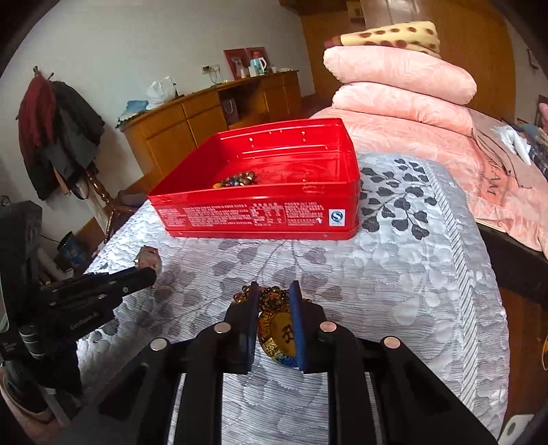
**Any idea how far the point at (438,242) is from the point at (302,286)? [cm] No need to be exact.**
I'd say 15 centimetres.

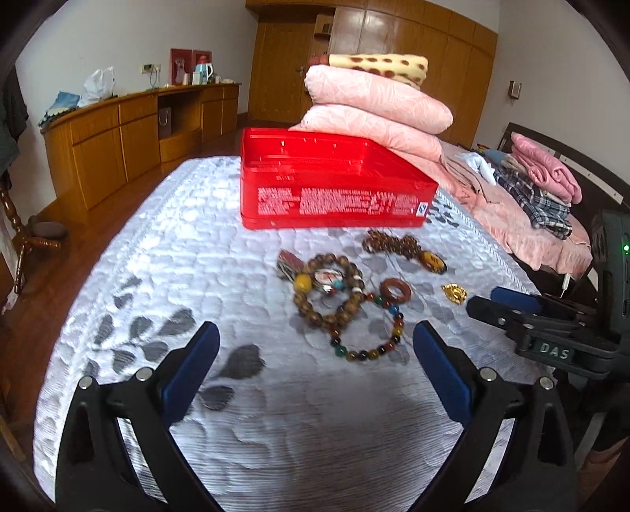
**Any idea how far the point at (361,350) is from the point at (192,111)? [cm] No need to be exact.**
I'd say 243 centimetres.

